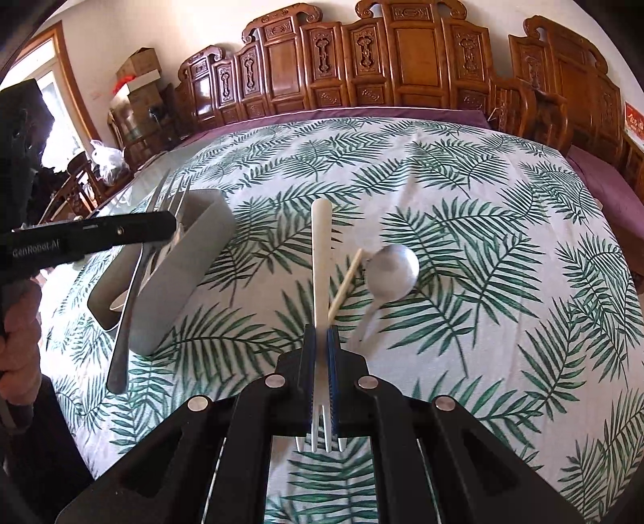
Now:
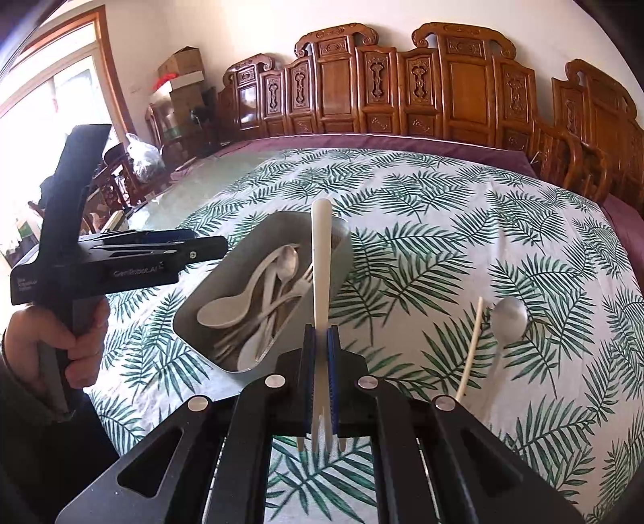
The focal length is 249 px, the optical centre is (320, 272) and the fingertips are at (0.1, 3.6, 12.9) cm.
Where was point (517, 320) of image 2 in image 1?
[395, 271]
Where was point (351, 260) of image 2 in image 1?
[232, 228]
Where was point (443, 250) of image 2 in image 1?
[331, 205]
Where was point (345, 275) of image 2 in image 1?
[225, 242]
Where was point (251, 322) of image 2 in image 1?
[135, 295]
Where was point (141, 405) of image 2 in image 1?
[78, 378]
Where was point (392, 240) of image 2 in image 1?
[280, 203]
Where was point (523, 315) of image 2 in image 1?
[407, 265]
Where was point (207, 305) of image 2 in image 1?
[124, 291]
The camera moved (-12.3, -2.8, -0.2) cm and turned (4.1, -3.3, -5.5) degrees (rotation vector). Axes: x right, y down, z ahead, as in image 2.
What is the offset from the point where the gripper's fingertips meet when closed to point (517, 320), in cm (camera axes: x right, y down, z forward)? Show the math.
In image 1: (395, 271)
Lens distortion: too large to triangulate
Depth by eye ≈ 18.8 cm
Right of the camera ≈ 19.7 cm
Down from the camera ≈ 4.8 cm
Offset = (right, down, depth) − fingertips = (19.7, 4.8, 18.8) − (0.1, 3.6, 12.9) = (19.6, 1.2, 5.9) cm
Would the fingertips close on that exact spot? no
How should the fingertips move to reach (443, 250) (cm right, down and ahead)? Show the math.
In image 1: (331, 205)
Lens distortion: too large to triangulate
Depth by eye ≈ 29.4 cm
Right of the camera ≈ 15.9 cm
Down from the camera ≈ -2.8 cm
Offset = (right, down, depth) − fingertips = (15.9, -2.8, 29.4) − (0.1, 3.6, 12.9) = (15.8, -6.4, 16.5) cm
Would the fingertips close on that exact spot? no
